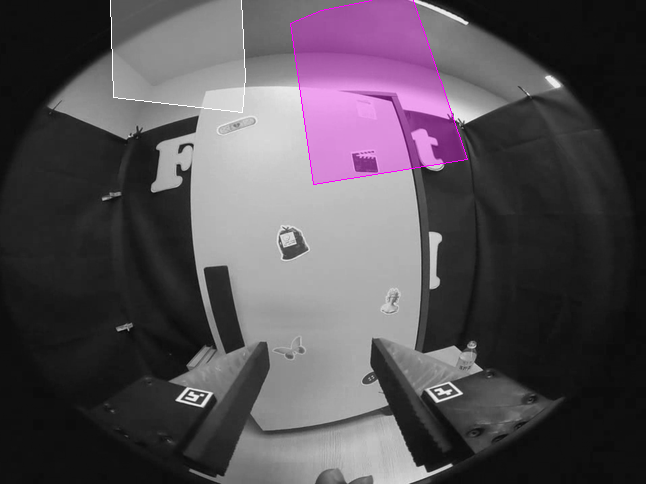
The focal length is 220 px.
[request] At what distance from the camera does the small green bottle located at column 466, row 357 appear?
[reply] Roughly 19.3 inches.
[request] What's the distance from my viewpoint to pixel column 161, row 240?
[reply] The depth is 29.2 inches.
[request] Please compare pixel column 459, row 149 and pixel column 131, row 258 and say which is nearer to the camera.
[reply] The nearer one is pixel column 131, row 258.
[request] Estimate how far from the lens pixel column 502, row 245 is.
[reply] It's about 33.7 inches away.
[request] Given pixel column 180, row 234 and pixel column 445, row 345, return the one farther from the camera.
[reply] It would be pixel column 445, row 345.
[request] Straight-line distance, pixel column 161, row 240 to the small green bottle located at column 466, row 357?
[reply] About 48.5 inches, straight-line.
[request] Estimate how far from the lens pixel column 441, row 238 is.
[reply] Looks like 38.7 inches.
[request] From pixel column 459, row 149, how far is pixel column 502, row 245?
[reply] Estimated: 25.2 inches.
